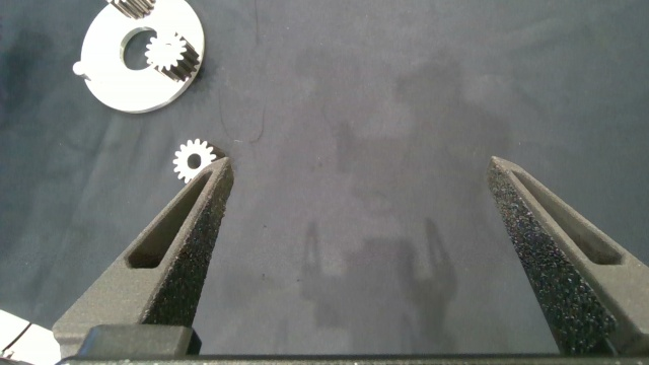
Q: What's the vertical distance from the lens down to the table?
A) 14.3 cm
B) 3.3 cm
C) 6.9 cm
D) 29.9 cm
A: D
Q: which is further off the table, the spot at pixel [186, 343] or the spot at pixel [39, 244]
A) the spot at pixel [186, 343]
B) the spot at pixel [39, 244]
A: A
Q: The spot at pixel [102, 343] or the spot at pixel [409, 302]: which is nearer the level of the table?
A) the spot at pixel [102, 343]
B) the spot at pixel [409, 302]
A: B
